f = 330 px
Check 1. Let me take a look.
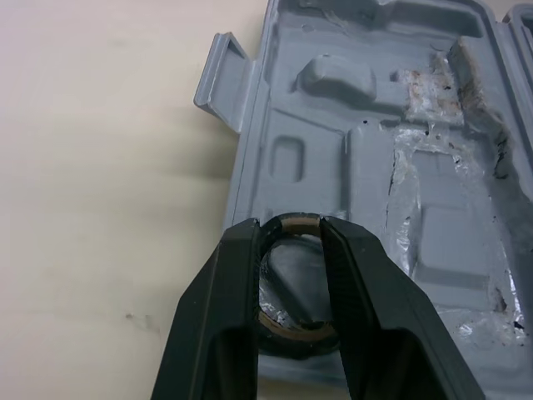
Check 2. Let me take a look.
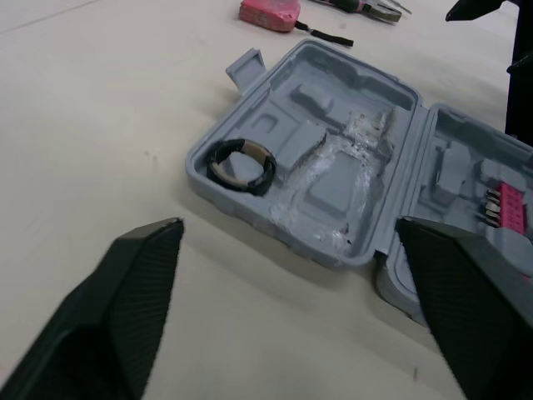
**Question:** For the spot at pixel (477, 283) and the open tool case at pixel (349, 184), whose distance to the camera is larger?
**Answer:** open tool case at pixel (349, 184)

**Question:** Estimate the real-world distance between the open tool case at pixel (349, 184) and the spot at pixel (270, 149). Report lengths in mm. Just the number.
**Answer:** 59

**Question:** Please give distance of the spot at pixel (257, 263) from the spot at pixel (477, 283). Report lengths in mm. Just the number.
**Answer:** 129

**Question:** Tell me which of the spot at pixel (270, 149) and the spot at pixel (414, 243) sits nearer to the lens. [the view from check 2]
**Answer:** spot at pixel (414, 243)

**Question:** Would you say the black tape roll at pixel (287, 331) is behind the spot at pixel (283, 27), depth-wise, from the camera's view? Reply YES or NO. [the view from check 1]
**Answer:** NO

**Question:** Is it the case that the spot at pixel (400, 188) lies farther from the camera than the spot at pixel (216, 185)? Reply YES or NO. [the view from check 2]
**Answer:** YES

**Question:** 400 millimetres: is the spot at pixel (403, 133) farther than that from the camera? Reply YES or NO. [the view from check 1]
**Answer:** NO

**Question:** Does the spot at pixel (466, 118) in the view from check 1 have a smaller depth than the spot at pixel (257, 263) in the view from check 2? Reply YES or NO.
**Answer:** YES

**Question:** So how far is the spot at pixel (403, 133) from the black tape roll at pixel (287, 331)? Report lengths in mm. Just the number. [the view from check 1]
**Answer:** 104

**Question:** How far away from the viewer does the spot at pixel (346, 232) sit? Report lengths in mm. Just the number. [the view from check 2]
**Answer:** 198

